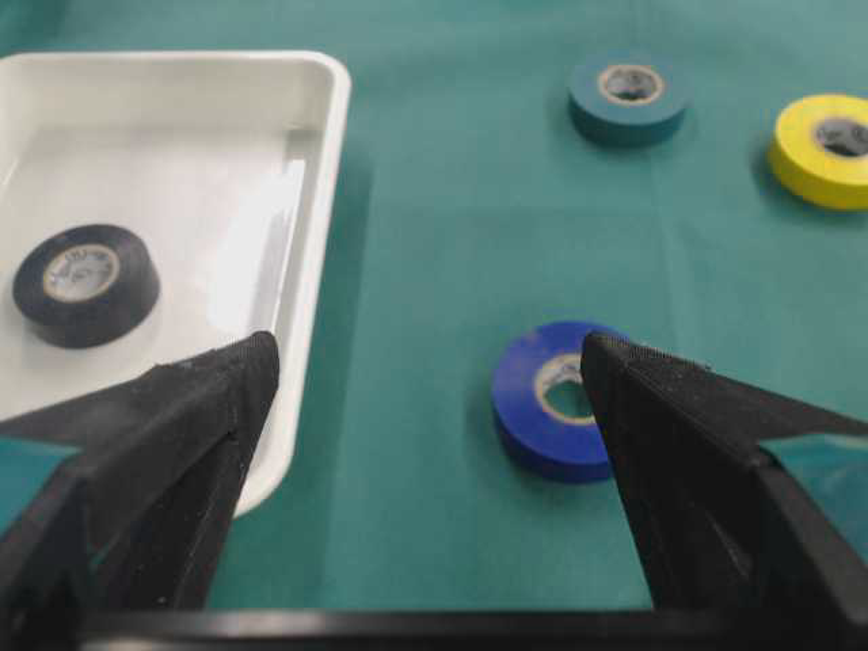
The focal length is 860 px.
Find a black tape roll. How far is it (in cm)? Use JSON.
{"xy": [86, 288], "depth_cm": 43.1}
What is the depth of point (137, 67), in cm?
50.8
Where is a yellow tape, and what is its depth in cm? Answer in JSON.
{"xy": [818, 152], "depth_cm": 47.3}
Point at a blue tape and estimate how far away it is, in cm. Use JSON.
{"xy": [625, 122], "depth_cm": 49.4}
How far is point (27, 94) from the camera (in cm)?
51.9
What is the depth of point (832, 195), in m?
0.47
